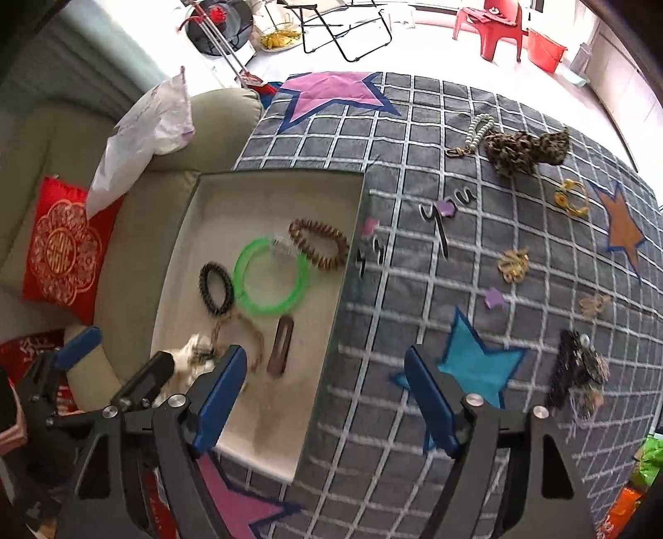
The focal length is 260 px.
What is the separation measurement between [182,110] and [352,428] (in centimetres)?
60.2

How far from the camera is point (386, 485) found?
185 millimetres

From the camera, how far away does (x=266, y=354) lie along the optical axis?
0.237 metres

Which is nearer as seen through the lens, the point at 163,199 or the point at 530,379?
the point at 530,379

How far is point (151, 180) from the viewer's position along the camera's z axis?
1.600ft

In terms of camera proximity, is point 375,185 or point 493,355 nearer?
point 493,355

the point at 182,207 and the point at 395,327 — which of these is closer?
the point at 395,327

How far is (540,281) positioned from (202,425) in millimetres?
287

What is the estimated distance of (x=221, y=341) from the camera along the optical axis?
0.253m

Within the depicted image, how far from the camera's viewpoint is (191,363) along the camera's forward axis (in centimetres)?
22.5

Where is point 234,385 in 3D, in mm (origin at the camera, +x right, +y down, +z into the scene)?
(-39, 44, 98)

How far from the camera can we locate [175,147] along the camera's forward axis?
0.403 meters

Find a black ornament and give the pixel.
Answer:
[577, 369]

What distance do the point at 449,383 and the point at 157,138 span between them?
1.856 feet

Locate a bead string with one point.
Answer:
(476, 133)

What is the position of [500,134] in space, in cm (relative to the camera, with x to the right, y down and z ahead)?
(21.1, -17.9, 21.2)

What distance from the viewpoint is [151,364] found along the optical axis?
120mm

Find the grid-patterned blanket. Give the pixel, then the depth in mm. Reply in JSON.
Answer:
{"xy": [414, 290], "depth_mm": 219}

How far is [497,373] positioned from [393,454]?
12.1 centimetres

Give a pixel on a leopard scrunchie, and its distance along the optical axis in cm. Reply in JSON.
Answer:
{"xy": [526, 151], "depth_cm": 17.0}

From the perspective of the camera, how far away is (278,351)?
0.233 meters
